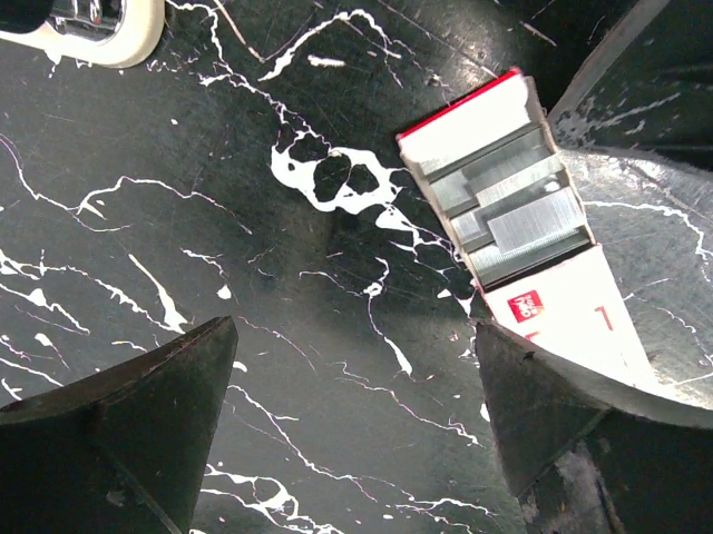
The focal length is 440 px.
Question: Could you estimate how far point column 295, row 316 is from the camera? Answer in a sentence.
Answer: The photo places point column 295, row 316 at a depth of 16.9 cm.

Question: Looking at this photo, what's the depth of point column 360, row 254? Answer in a sentence.
Answer: The camera is separated from point column 360, row 254 by 15.5 cm.

Question: What depth would a depth sensor at the camera report for point column 617, row 228? Answer in a sentence.
Answer: The range from the camera to point column 617, row 228 is 14.2 cm.

Question: Straight-line distance, point column 487, row 318 to point column 295, row 316? Answer in a sentence.
Answer: The 3D distance between point column 487, row 318 and point column 295, row 316 comes to 7.2 cm.

Question: distance from camera to point column 163, row 140? Answer in a sentence.
Answer: Along the camera's viewing axis, point column 163, row 140 is 14.8 cm out.

